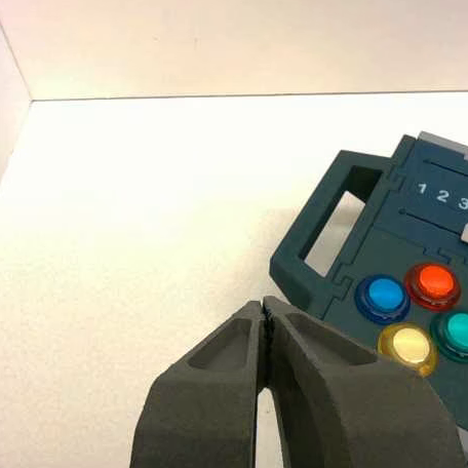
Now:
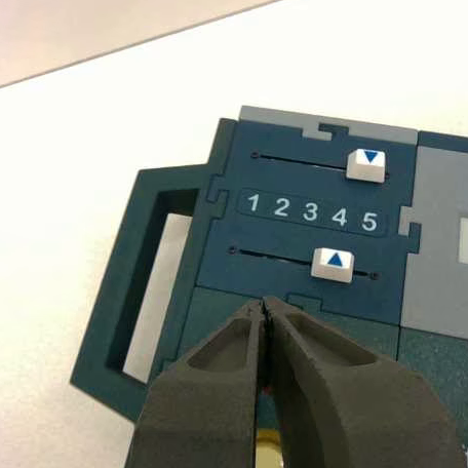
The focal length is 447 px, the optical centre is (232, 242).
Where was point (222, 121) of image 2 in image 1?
[405, 136]
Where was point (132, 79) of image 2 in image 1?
[316, 115]
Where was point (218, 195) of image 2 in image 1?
[396, 178]
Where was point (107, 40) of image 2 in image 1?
[305, 84]
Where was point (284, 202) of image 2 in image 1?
[445, 193]
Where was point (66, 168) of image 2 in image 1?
[253, 158]
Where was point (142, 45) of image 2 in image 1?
[327, 95]
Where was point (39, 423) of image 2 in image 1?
[194, 319]
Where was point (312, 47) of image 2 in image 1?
[460, 127]
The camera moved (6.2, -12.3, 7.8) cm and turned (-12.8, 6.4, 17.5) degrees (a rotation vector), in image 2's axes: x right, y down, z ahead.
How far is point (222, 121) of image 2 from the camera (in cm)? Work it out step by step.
Same point in image 1: (405, 136)
Lens distortion: small
Without the rotation = (405, 136) rotated by (12.8, -6.4, -17.5) degrees = (306, -15)
Parallax in y = -15 - 121 = -136 px
Pixels from centre = -15 - 242 = -257 px
Depth = (focal length * move down - pixels from centre * move ahead) / parallax = (447 * (-12.3) - (-257) * 7.8) / (-136) = (-5498.1 - (-2004.6)) / (-136) = -3493.5 / (-136) = 25.7 cm
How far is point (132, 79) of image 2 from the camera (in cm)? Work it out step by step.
Same point in image 1: (316, 115)
Lens distortion: small
Without the rotation = (316, 115) rotated by (12.8, -6.4, -17.5) degrees = (210, -13)
Parallax in y = -13 - 79 = -92 px
Pixels from centre = -13 - 242 = -255 px
Depth = (focal length * move down - pixels from centre * move ahead) / parallax = (447 * (-12.3) - (-255) * 7.8) / (-92) = (-5498.1 - (-1989)) / (-92) = -3509.1 / (-92) = 38.1 cm
